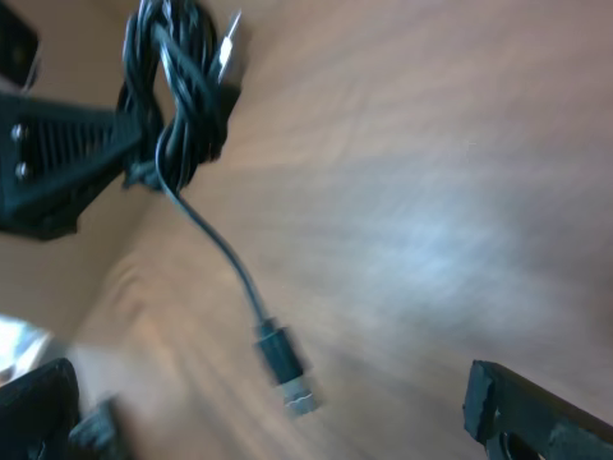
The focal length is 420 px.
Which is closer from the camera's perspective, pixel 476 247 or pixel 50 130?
pixel 50 130

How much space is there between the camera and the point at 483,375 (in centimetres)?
9.6

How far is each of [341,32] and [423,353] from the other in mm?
418

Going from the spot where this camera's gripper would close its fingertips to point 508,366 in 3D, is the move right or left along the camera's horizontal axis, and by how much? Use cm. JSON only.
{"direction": "right", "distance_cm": 10.2}

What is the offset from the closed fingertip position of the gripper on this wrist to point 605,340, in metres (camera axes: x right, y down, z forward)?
(0.130, 0.011, 0.083)

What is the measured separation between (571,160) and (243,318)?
0.28 metres

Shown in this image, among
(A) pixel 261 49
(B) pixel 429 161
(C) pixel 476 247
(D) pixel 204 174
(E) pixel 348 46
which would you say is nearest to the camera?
(C) pixel 476 247

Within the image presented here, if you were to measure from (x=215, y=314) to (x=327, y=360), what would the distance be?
18.5 centimetres

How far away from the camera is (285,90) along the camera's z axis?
56.9 centimetres

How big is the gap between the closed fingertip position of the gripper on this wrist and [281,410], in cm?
22.4

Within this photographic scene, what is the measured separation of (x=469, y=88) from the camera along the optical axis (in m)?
0.30

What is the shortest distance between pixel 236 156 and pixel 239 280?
22.9 cm

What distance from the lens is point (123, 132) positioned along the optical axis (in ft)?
0.68

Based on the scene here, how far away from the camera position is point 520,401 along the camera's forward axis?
81mm

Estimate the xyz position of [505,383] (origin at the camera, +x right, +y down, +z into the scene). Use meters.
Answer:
(0.040, 0.031, 0.086)

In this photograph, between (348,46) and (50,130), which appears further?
(348,46)

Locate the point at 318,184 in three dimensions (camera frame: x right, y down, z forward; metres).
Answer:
(0.011, -0.043, 0.395)

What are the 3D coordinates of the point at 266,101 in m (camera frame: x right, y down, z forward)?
(-0.059, -0.187, 0.600)

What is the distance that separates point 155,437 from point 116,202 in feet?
1.97

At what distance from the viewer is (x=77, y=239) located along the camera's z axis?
32.90 inches

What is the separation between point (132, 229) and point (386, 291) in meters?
0.74

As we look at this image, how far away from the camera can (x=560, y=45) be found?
0.859ft

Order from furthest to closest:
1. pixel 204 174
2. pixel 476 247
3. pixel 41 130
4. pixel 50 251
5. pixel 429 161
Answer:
1. pixel 50 251
2. pixel 204 174
3. pixel 429 161
4. pixel 476 247
5. pixel 41 130

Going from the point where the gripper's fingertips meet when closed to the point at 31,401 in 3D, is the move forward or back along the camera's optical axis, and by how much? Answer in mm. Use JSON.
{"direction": "back", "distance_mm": 21}

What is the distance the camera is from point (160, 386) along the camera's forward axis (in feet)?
1.49

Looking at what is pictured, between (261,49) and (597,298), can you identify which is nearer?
(597,298)

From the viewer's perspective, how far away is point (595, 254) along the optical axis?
0.20 metres
